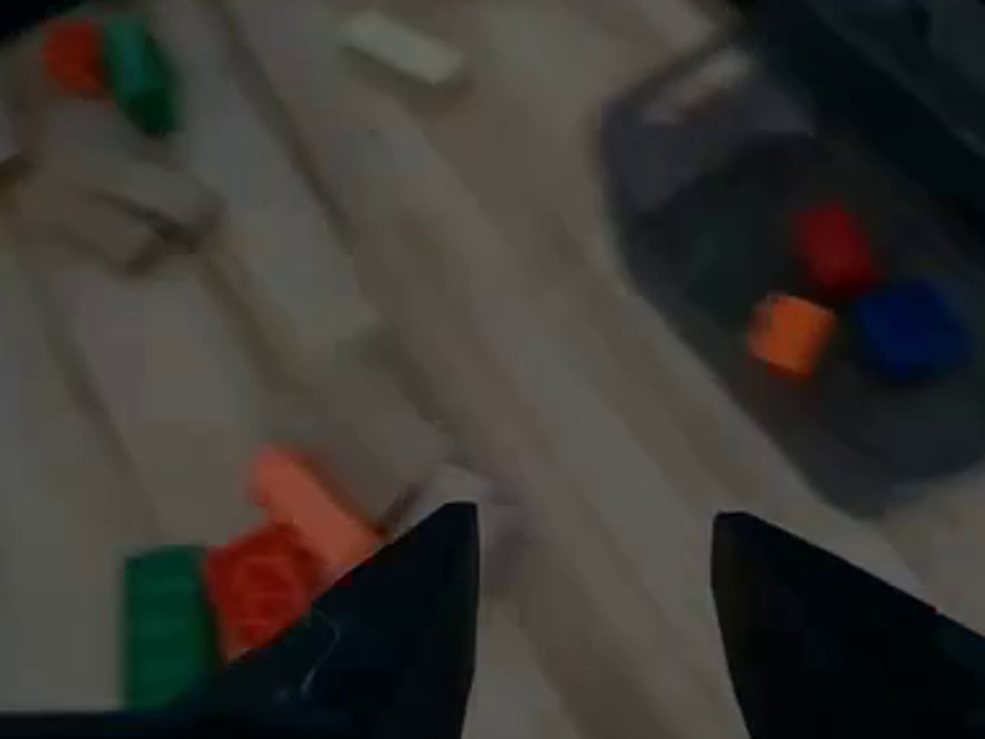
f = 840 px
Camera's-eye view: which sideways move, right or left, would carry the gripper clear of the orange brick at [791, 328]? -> Left.
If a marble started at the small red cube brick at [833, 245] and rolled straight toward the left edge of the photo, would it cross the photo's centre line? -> Yes.
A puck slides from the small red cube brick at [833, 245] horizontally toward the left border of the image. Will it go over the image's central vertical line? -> Yes.
